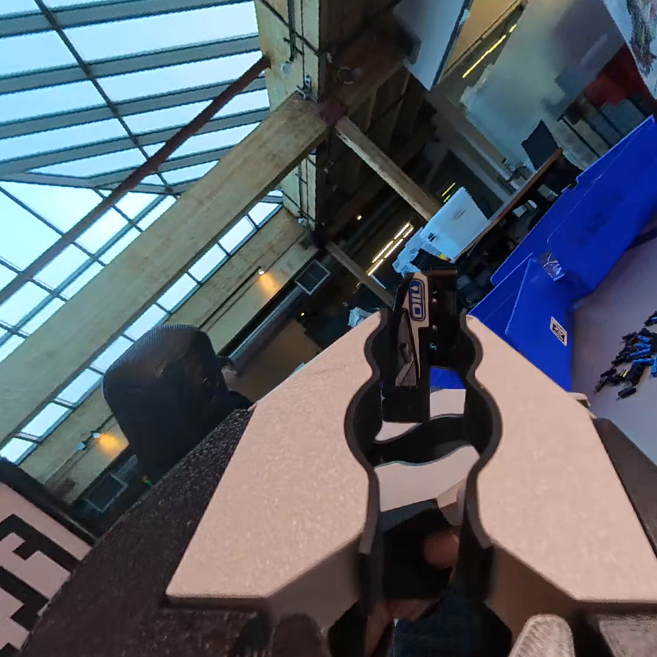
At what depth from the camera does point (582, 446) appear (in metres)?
0.078

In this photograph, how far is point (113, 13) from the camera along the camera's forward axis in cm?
523.9

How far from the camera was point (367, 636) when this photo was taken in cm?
22.7

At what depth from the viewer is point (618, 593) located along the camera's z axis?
5.4 cm

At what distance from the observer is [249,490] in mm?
80

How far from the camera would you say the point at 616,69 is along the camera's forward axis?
4.430 meters

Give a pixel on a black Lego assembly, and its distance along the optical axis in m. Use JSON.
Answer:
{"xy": [413, 348], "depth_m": 0.143}

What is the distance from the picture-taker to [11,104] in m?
5.681
